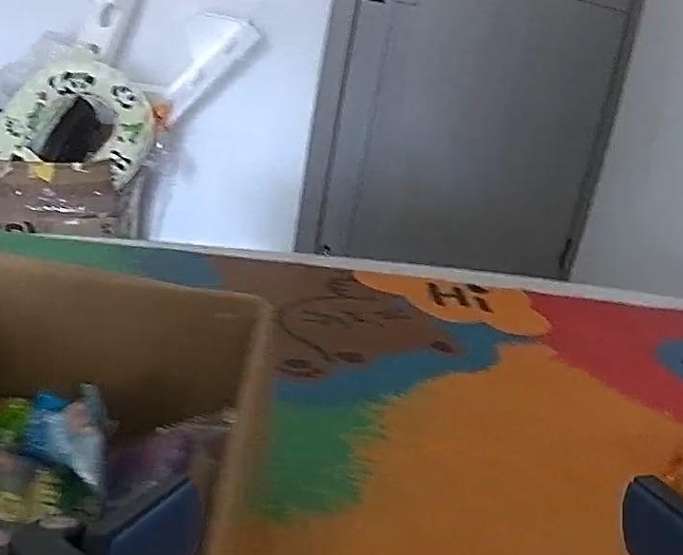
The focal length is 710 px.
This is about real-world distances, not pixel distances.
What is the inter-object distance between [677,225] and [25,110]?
1569mm

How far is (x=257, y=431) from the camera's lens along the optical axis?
0.26 metres

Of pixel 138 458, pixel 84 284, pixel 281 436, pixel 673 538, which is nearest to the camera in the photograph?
pixel 673 538

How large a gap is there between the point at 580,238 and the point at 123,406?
197.7 centimetres

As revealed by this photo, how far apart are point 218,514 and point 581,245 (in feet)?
6.78

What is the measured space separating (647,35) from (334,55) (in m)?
0.87

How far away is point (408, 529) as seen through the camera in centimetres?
33.2

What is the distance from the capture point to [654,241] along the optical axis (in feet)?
5.43

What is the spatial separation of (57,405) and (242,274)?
28.6 cm

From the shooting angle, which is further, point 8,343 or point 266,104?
point 266,104

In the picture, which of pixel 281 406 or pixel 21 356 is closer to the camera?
pixel 21 356

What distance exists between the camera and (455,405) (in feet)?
1.43

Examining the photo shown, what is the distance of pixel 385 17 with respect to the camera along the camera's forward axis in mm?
1823

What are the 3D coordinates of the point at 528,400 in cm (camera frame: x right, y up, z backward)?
(12.4, -8.2, -45.4)

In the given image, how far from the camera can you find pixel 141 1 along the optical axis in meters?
1.75

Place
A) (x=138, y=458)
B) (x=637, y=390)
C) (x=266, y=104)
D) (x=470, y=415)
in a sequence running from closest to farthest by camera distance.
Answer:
(x=138, y=458)
(x=470, y=415)
(x=637, y=390)
(x=266, y=104)

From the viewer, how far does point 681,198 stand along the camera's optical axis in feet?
5.06

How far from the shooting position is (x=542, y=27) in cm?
184.5

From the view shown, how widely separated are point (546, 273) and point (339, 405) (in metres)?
1.87

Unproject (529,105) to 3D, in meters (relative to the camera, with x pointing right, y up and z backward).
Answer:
(0.531, 0.501, -1.941)

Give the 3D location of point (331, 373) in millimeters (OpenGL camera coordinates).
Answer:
(-7, -61, -453)

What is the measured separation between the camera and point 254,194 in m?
2.01

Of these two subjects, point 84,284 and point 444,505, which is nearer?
point 84,284
